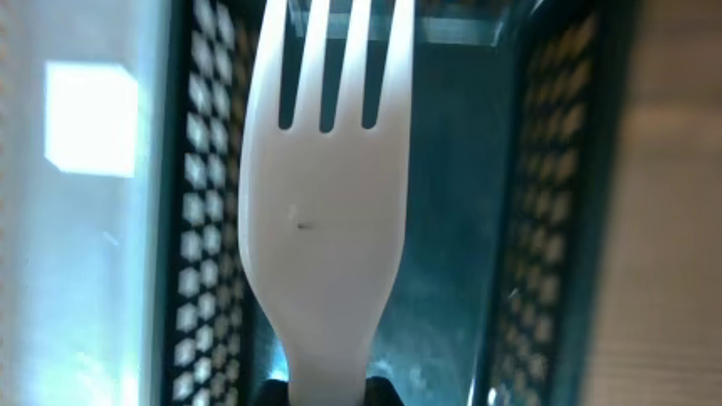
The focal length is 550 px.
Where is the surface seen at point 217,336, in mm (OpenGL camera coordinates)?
(-55, -51, -205)

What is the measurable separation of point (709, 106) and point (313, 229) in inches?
7.60

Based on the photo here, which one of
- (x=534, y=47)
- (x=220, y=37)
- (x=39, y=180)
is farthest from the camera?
(x=39, y=180)

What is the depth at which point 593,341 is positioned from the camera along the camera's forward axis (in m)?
0.23

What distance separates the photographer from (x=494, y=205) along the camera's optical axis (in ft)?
0.73

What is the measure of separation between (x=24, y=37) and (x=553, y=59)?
8.91 inches

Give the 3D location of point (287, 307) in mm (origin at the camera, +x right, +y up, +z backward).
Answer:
(-12, -17, -88)

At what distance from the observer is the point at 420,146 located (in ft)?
0.73

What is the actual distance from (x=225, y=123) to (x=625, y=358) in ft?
0.61

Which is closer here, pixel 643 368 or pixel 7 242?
pixel 643 368

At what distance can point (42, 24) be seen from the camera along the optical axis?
235mm

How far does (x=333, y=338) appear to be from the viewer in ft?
0.29

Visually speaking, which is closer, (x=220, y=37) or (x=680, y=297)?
(x=220, y=37)

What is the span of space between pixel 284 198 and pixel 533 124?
0.516 feet

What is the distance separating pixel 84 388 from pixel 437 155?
7.83 inches

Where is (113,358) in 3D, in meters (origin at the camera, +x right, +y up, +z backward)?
(-0.118, -0.074, -0.247)

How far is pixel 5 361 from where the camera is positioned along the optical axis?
0.832ft

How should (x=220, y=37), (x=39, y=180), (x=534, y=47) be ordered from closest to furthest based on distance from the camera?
(x=220, y=37) → (x=534, y=47) → (x=39, y=180)

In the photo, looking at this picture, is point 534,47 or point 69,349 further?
point 69,349

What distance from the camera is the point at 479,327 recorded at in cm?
22.8

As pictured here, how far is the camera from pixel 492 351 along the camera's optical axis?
22.9 centimetres

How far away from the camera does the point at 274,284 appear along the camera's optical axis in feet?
0.29

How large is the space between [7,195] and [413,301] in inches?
7.69
